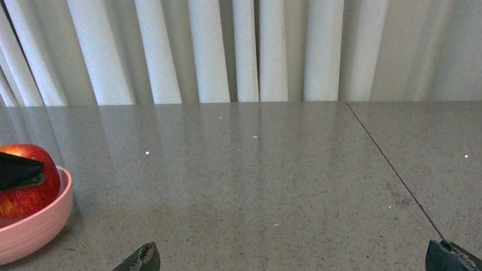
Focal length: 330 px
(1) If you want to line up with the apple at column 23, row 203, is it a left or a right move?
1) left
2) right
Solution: 1
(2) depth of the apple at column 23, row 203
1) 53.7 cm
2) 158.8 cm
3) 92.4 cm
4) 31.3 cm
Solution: 4
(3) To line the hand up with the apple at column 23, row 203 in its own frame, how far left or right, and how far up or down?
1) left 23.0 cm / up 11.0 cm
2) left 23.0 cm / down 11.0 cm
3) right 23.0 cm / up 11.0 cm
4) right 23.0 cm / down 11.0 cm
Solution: 2
